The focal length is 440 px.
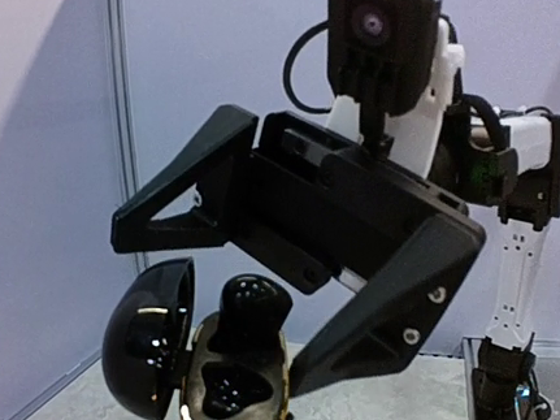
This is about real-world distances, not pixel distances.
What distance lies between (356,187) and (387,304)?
61 millimetres

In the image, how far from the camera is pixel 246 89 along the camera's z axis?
0.844m

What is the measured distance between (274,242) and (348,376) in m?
0.081

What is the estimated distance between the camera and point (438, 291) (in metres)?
0.152

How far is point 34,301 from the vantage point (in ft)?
2.291

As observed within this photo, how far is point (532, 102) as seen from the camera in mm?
689

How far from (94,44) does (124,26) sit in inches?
3.51

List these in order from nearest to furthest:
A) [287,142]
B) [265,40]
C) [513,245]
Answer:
[287,142] → [513,245] → [265,40]

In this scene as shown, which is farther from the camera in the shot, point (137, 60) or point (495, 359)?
point (137, 60)

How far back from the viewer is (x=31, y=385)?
0.676m

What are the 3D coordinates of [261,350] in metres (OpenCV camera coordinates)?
(-0.004, 0.032, 0.099)

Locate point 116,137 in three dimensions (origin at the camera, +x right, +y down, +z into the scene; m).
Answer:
(-0.362, -0.164, 0.929)

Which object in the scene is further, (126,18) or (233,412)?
(126,18)

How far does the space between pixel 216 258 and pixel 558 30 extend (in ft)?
2.706

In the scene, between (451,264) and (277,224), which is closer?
(451,264)

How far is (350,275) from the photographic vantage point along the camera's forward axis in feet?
0.644

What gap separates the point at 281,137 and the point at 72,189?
2.354 ft

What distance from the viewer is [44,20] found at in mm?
688

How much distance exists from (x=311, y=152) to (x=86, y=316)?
801 mm

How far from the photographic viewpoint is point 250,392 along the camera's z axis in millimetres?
89

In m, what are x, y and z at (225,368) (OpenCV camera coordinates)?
(-0.012, 0.035, 0.093)

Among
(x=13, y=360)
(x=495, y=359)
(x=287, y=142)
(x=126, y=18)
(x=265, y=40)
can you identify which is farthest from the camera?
(x=126, y=18)

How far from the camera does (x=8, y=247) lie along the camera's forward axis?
0.643m
